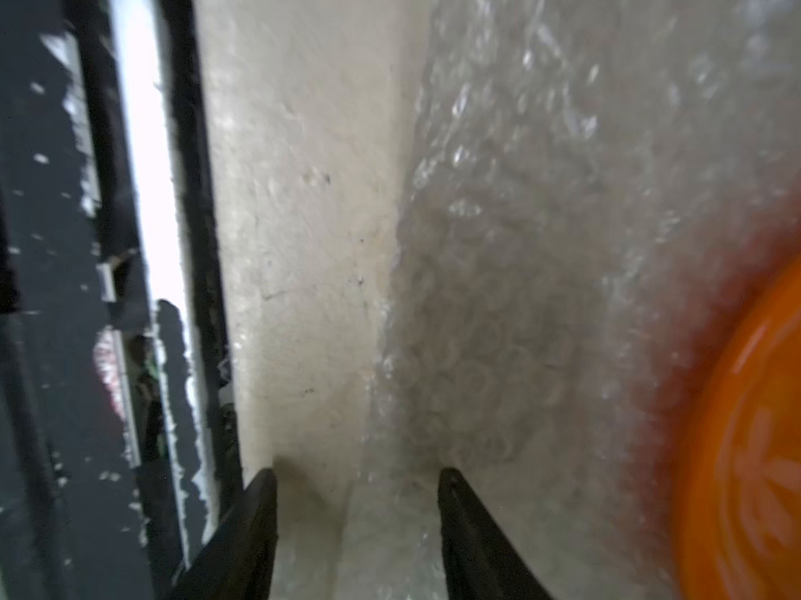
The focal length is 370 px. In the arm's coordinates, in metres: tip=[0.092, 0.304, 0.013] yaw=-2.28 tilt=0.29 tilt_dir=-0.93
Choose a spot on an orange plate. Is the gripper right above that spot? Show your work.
Orange plate: at (776, 500)
Spot straight below the gripper: (355, 477)
Error right in the image ≈ 0.115 m
Error up in the image ≈ -0.005 m
Image right, in the arm's axes = (cos(yaw), sin(yaw)) = (cos(-2.28), sin(-2.28)) = (-0.651, -0.759)
Image up, in the arm's axes = (-sin(yaw), cos(yaw)) = (0.759, -0.651)
Move = error right * image right + error up * image up = 0.115 * (-0.651, -0.759) + (-0.005) * (0.759, -0.651) = (-0.079, -0.084) m
New position = tip + move = (0.092, 0.304) + (-0.079, -0.084) = (0.013, 0.220) m
Length of the move = sqrt((-0.079)^2 + (-0.084)^2) = 0.115 m
Lined up (within 0.02 m)? 0.115 >= 0.02, so no
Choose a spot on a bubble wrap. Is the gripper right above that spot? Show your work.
Bubble wrap: at (649, 123)
Spot straight below the gripper: (355, 477)
Error right in the image ≈ 0.068 m
Error up in the image ≈ 0.087 m
Image right, in the arm's axes = (cos(yaw), sin(yaw)) = (cos(-2.28), sin(-2.28)) = (-0.651, -0.759)
Image up, in the arm's axes = (-sin(yaw), cos(yaw)) = (0.759, -0.651)
Move = error right * image right + error up * image up = 0.068 * (-0.651, -0.759) + 0.087 * (0.759, -0.651) = (0.022, -0.108) m
New position = tip + move = (0.092, 0.304) + (0.022, -0.108) = (0.114, 0.196) m
Length of the move = sqrt(0.022^2 + (-0.108)^2) = 0.110 m
Lined up (within 0.02 m)? 0.110 >= 0.02, so no
